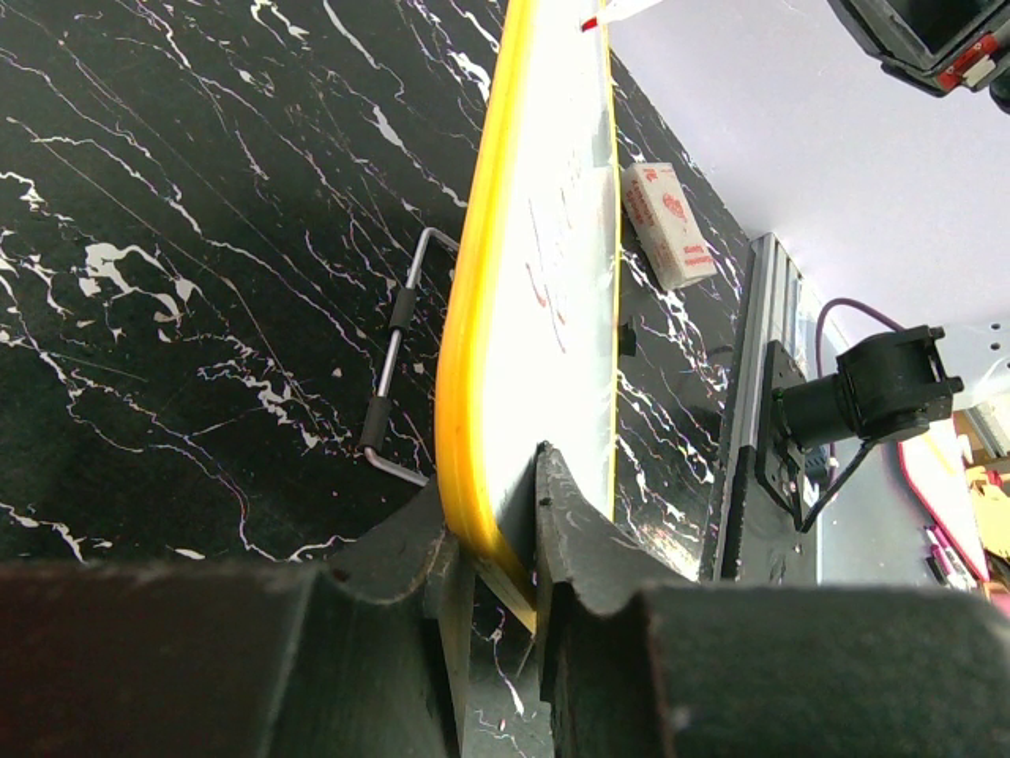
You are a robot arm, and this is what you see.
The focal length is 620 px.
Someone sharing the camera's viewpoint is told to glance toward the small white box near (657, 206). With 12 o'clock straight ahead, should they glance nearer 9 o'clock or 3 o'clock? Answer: 3 o'clock
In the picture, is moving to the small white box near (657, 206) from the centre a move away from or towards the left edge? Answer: away from
